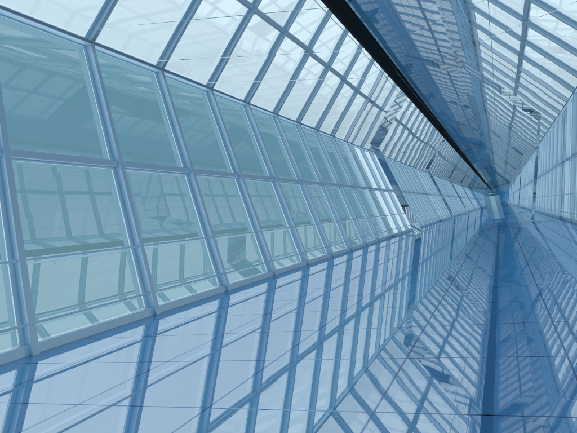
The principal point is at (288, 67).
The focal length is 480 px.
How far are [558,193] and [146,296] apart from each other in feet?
59.1

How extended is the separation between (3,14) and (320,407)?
6898mm

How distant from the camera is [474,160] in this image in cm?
3051

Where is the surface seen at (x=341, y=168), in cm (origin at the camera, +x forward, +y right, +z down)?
(3623, 404, 767)

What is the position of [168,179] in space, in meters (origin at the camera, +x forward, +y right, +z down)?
(42.10, -10.57, 9.81)

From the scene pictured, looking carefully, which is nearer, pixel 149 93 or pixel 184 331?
pixel 184 331

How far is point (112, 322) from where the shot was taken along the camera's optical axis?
6039 mm

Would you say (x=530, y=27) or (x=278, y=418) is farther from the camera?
(x=530, y=27)

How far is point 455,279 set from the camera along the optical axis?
6.68 meters

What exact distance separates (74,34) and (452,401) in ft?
24.8

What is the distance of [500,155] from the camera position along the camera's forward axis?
109 feet

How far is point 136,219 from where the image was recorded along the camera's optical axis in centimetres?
728

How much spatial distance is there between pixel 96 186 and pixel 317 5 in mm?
46391

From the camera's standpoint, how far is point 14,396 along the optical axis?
139 inches

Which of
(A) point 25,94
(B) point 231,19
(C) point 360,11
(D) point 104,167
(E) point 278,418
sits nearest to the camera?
(E) point 278,418

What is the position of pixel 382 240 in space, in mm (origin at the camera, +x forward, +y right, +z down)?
(19418, 3819, 7026)

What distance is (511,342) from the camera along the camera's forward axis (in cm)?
340

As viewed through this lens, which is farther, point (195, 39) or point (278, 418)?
point (195, 39)

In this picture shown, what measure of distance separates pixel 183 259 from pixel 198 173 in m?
32.6

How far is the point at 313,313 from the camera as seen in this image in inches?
212

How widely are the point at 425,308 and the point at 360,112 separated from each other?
9279mm

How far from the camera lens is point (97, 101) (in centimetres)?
810

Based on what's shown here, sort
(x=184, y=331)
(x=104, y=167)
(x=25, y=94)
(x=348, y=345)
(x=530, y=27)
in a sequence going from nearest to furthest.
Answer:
(x=348, y=345), (x=184, y=331), (x=104, y=167), (x=530, y=27), (x=25, y=94)
